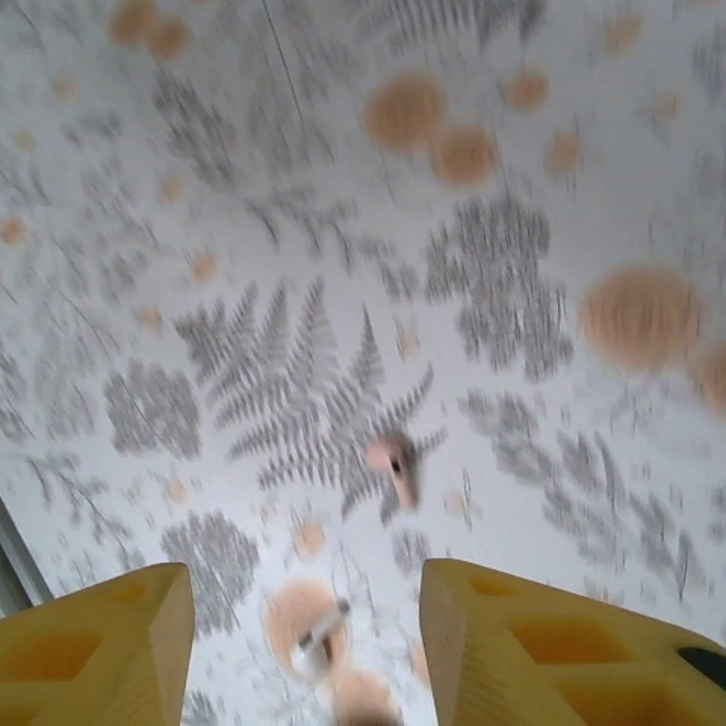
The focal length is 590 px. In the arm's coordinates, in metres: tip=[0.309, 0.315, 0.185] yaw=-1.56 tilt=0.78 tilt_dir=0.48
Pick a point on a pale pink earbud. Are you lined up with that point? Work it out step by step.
Pale pink earbud: pixel (387, 454)
Going straight down, the gripper lands at: (473, 534)
Gap right in the image: about -0.033 m
Gap up in the image: about 0.034 m
Image right, in the arm's axes = (cos(yaw), sin(yaw)) = (cos(-1.56), sin(-1.56)) = (0.011, -1.000)
Image up, in the arm's axes = (-sin(yaw), cos(yaw)) = (1.000, 0.011)
Move = gap right * image right + gap up * image up = -0.033 * (0.011, -1.000) + 0.034 * (1.000, 0.011) = (0.034, 0.033) m
Target = tip + move = (0.309, 0.315) + (0.034, 0.033) = (0.343, 0.348) m
Distance to move = sqrt(0.034^2 + 0.033^2) = 0.047 m
Lined up (within 0.02 m)? 0.047 >= 0.02, so no
